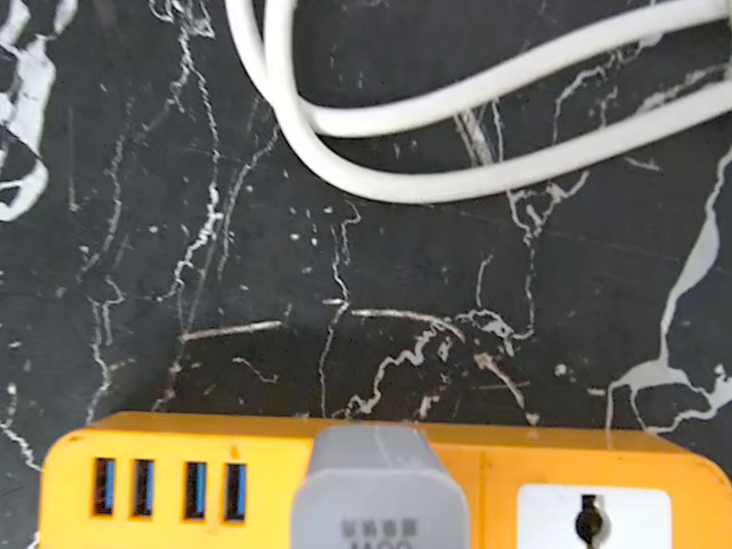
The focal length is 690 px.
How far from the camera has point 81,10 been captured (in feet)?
0.65

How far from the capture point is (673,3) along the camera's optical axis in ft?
0.61

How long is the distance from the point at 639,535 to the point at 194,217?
0.14 m

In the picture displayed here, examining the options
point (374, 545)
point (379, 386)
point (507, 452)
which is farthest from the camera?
point (379, 386)

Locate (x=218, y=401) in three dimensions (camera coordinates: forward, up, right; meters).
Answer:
(0.191, -0.033, -0.042)

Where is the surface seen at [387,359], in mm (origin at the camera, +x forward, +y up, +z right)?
(192, -22, 5)

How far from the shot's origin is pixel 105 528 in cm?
15.8

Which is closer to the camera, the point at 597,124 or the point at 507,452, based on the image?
the point at 507,452

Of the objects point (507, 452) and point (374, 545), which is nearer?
point (374, 545)

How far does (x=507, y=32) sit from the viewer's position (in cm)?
19.7

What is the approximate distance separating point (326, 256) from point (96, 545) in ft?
0.29

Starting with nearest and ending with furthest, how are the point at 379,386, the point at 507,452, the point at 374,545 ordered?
the point at 374,545 < the point at 507,452 < the point at 379,386

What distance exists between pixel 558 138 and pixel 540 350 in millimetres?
56

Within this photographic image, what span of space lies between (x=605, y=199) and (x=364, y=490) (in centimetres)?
12.1

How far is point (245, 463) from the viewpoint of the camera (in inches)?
6.29

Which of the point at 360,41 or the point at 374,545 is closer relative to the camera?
the point at 374,545

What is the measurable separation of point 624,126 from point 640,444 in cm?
7.8

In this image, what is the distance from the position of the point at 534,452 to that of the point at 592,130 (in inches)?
3.47

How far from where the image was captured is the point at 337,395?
0.19 metres

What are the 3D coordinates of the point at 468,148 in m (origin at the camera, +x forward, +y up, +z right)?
(0.195, 0.033, 0.028)

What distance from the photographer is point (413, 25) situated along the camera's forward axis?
197mm

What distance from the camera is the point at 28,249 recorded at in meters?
0.19

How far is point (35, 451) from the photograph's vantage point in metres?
0.19
